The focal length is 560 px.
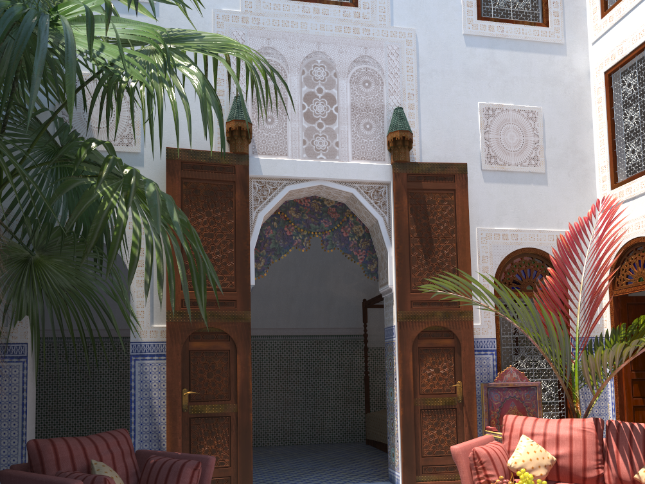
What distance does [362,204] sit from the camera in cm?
436

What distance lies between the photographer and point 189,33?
10.2 feet

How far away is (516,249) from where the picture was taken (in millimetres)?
4506

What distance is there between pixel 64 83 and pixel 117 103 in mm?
1432

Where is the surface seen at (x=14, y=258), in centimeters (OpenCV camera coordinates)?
(-188, 10, 347)

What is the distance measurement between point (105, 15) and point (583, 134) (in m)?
3.93

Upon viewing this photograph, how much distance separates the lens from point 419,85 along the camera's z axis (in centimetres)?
466

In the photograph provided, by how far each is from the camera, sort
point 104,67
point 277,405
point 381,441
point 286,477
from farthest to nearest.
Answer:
point 277,405 → point 381,441 → point 286,477 → point 104,67

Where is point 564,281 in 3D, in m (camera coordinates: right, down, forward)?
(1.54, 0.25, 3.59)

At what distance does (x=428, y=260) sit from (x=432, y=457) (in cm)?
146

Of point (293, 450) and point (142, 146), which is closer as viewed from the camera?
point (142, 146)

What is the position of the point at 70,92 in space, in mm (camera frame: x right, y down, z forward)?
(-825, -482, 1944)

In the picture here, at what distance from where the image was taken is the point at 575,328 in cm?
445

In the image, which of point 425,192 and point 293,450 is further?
point 293,450

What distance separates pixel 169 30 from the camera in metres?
3.14

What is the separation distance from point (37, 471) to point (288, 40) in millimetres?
3434

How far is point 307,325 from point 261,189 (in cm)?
297

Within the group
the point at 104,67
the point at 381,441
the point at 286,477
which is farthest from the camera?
the point at 381,441

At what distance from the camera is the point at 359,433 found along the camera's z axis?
665 cm

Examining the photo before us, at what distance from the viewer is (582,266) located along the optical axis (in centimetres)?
459

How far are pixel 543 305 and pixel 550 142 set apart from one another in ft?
5.77

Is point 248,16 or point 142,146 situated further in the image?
point 248,16

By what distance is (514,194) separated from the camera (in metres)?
4.61
